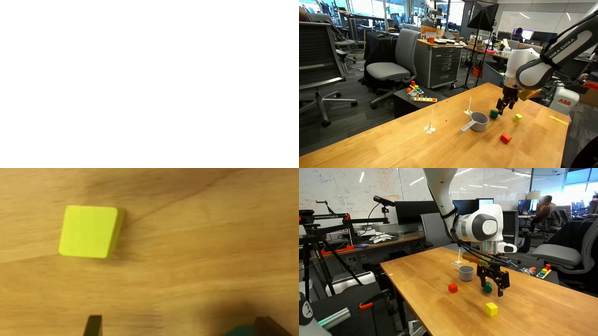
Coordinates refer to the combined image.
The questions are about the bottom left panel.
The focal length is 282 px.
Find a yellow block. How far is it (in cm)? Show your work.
Pixel: (88, 232)
Endpoints: (89, 257), (94, 205)
Size in pixels = sqrt((94 - 89)^2 + (257 - 205)^2) = 52 px
Real size ≈ 2.9 cm
Distance = focal length * real size / size in pixels = 282 * 2.9 / 52 = 15.7 cm
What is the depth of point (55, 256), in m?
0.200
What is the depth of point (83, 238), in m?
0.160
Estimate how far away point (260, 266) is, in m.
0.184
